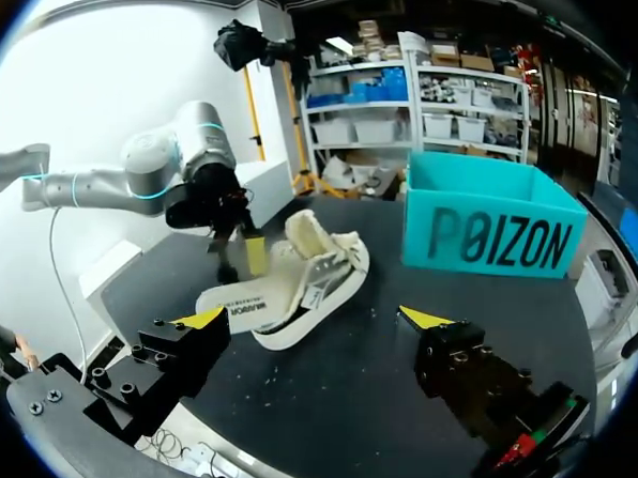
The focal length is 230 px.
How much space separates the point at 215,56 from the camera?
1.422 meters

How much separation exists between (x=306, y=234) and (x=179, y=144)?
26.9 centimetres

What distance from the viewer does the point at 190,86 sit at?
1.332 meters

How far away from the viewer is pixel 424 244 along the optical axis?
1.214 feet

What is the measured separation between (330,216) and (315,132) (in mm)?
2176

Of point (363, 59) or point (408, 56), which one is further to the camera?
point (363, 59)

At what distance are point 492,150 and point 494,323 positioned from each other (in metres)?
2.115

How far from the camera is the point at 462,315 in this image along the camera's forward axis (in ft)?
0.947

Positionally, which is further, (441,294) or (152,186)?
(441,294)

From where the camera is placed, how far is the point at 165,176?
29.3 cm

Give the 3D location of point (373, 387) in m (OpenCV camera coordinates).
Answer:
(0.068, 0.185, 0.232)

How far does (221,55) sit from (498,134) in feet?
8.304

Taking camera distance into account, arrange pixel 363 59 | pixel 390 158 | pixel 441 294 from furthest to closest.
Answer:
pixel 390 158, pixel 363 59, pixel 441 294

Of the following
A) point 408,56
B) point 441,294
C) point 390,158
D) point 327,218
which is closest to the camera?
point 441,294

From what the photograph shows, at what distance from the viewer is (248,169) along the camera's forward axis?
30.79 inches

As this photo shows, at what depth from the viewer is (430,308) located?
31.8cm

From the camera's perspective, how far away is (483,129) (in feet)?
4.965

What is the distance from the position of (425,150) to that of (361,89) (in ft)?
2.940

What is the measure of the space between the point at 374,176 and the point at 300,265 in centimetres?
191.1

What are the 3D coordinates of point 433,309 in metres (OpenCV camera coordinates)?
(0.181, 0.113, 0.315)

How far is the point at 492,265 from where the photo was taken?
327 millimetres

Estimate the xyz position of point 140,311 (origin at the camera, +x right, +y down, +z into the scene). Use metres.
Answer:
(-0.409, 0.172, 0.383)

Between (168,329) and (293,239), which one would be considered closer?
(168,329)
